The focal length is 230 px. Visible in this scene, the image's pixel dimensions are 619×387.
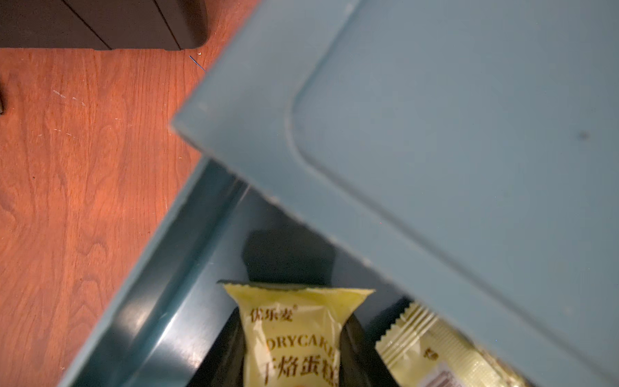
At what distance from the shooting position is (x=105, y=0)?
0.16 metres

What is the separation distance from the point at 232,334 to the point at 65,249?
26.3 cm

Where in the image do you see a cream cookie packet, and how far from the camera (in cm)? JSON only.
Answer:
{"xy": [296, 346], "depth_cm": 6.8}

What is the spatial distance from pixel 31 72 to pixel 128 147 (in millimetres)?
116

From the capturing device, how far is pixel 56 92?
217 millimetres

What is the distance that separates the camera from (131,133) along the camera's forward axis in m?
0.23

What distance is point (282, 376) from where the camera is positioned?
0.07 m

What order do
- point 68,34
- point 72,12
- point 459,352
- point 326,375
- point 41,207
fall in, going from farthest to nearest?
point 41,207 → point 68,34 → point 72,12 → point 459,352 → point 326,375

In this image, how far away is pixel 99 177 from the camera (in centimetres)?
22.1

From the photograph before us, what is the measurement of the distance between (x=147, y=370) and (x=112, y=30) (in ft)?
0.80

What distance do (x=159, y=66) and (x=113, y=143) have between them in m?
0.09

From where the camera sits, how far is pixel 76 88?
8.70 inches

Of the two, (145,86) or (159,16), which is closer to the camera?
(159,16)

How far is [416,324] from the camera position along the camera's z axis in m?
0.10

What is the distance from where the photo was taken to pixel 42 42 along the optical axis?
7.49 inches

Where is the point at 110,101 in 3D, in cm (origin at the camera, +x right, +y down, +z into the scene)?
(-20.9, -9.0, 22.7)

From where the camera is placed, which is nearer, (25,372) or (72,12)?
(72,12)

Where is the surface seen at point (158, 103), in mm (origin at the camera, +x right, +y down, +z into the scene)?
(-163, -90, 238)
